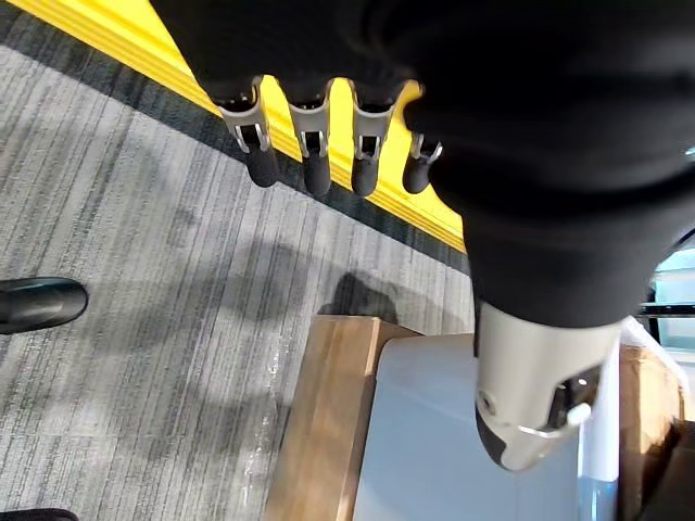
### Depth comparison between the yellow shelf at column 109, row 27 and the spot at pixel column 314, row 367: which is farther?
the spot at pixel column 314, row 367

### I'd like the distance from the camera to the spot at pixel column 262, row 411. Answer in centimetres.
about 53.7 centimetres

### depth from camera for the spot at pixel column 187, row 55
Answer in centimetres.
about 7.9 centimetres

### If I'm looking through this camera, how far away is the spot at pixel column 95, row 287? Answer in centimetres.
about 45.2 centimetres

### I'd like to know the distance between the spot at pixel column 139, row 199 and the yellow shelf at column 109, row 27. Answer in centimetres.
about 23.5 centimetres

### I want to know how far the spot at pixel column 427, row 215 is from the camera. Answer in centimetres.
about 54.1 centimetres

